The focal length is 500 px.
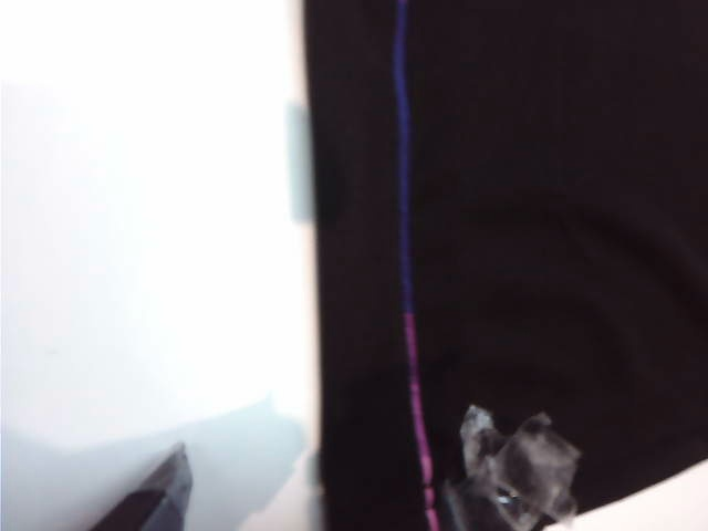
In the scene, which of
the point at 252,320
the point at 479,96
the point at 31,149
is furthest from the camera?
the point at 479,96

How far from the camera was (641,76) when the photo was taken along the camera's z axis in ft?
0.584

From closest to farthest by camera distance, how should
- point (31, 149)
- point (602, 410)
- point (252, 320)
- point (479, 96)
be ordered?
point (31, 149), point (252, 320), point (479, 96), point (602, 410)

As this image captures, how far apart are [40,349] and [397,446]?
8.9cm

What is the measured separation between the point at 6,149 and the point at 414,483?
0.410ft

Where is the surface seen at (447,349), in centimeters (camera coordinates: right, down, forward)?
(2.5, 2.4, 14.7)

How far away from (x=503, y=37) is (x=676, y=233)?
0.105m

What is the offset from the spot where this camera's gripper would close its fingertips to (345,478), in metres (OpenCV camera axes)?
(0.005, 0.018, 0.038)

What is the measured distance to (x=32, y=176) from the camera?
3.69 inches

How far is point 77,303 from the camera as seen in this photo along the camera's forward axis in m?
0.099

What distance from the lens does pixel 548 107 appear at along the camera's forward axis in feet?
0.520

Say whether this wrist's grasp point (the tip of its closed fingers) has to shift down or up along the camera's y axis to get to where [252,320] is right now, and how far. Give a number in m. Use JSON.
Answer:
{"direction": "up", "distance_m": 0.026}

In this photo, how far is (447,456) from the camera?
0.146 m

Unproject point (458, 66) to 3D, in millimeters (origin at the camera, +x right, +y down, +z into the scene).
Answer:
(26, -55, 139)

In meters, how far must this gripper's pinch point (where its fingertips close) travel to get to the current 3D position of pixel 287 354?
0.033

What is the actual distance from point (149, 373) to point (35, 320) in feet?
0.077

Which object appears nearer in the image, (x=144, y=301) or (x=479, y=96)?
(x=144, y=301)

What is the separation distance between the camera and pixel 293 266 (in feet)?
0.396

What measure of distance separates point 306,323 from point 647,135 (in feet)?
0.475

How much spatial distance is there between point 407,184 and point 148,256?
0.067 m

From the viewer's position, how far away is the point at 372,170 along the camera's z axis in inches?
5.08

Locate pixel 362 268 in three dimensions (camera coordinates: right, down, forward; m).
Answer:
(0.000, 0.000, 0.131)

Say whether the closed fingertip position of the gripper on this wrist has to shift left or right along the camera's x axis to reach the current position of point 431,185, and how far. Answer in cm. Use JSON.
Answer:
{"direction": "right", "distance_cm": 2.8}

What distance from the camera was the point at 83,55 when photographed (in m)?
0.097

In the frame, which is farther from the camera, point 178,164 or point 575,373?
point 575,373

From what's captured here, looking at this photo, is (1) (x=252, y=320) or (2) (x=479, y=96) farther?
(2) (x=479, y=96)

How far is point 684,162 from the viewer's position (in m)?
0.192
